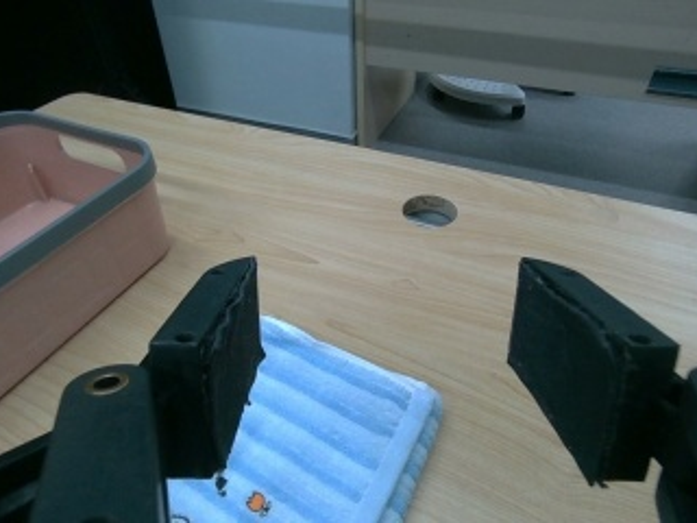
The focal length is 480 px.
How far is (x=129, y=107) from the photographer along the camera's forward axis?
0.62m

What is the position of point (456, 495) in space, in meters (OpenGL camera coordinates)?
(0.056, -0.122, -0.246)

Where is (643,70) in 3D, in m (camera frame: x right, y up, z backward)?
(0.730, 0.471, -1.165)

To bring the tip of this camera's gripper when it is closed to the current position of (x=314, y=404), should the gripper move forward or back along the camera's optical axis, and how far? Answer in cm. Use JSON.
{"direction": "forward", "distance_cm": 15.7}

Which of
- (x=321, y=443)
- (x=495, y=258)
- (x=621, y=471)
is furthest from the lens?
(x=495, y=258)

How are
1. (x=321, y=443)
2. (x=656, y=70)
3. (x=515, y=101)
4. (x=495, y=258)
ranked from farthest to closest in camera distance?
(x=515, y=101) → (x=656, y=70) → (x=495, y=258) → (x=321, y=443)

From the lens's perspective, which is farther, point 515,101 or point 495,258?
point 515,101

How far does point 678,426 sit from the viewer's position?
6.5cm

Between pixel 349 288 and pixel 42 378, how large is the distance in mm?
216

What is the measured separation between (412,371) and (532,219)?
0.654ft

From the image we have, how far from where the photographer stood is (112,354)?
320 mm

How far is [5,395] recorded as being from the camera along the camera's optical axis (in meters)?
0.30

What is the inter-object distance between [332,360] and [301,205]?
197 millimetres

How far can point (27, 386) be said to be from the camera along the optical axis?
0.30 m

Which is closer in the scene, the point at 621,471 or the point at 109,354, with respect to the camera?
the point at 621,471

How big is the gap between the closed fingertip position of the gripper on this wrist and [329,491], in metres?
0.17

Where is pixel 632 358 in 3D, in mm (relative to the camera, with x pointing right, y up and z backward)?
(40, -14, -66)

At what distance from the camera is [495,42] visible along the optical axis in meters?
1.27

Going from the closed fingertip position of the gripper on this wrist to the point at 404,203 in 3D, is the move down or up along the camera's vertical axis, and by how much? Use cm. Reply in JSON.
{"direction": "up", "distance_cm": 6.0}

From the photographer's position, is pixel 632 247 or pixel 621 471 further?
pixel 632 247

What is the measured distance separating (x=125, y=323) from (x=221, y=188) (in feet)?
0.58

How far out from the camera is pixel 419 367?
306 millimetres

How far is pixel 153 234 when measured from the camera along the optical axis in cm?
36.9

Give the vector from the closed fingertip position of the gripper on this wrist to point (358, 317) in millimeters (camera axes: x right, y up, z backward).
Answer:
(-1, -33, -227)

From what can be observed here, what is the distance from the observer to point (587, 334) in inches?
2.94

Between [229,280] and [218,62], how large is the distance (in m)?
1.68

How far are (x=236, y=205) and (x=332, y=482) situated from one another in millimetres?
282
